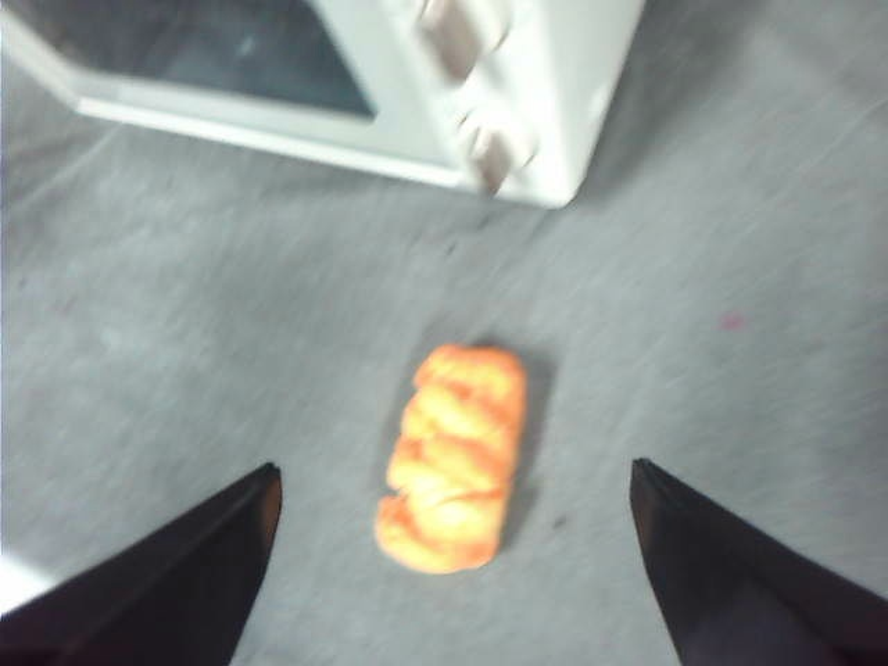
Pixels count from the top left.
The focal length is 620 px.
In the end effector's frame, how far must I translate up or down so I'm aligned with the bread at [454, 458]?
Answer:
8.5 centimeters down
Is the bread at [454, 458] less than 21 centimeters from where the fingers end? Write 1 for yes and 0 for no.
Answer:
1
